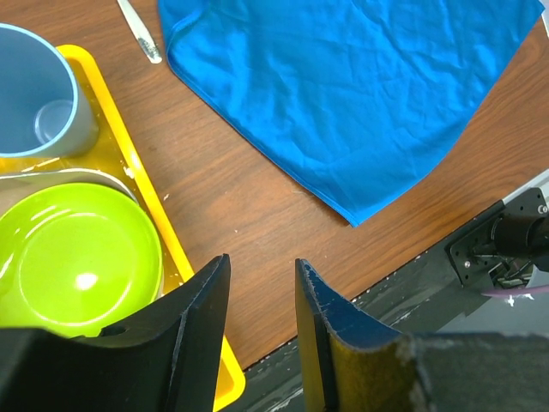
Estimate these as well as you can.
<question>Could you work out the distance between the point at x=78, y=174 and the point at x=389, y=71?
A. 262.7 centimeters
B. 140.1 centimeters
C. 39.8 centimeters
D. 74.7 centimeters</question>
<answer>C</answer>
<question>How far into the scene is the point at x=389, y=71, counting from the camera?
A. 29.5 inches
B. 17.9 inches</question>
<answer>B</answer>
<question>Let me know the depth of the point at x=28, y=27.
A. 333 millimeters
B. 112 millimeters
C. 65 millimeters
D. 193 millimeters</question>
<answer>A</answer>
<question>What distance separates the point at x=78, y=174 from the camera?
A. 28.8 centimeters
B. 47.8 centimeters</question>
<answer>A</answer>
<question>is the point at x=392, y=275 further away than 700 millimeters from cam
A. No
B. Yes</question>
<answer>A</answer>
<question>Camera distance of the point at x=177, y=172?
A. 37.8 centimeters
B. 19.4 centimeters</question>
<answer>A</answer>
